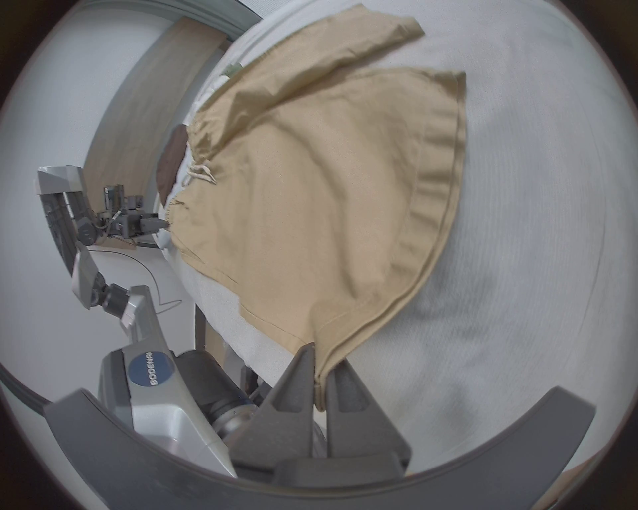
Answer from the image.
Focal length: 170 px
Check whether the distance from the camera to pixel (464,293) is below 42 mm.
No
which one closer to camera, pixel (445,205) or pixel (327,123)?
Pixel (445,205)
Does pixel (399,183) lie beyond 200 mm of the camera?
No
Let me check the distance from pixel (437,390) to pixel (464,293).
About 67 mm
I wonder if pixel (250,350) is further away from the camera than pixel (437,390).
Yes
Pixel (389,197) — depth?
About 99 mm
